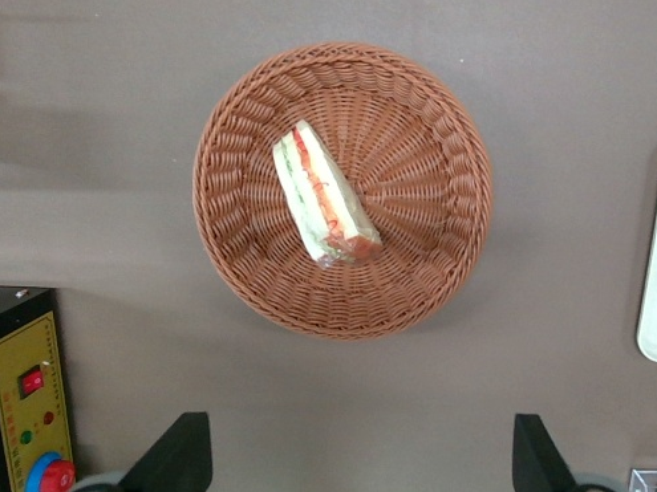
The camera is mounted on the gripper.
(1) How far are the pincers' tips from the sandwich located at column 337, row 230?
A: 29.0 centimetres B: 52.3 centimetres C: 94.3 centimetres D: 16.1 centimetres
Solution: A
(2) Relative to the gripper, how far over to the left or right is the round reddish-brown wicker bowl located at column 396, row 130?
Solution: 0.6 centimetres to the right.
(3) If we only count the gripper's forward direction, how far is the round reddish-brown wicker bowl located at column 396, row 130 from the fingertips?
A: 65.1 centimetres B: 38.9 centimetres
Solution: B
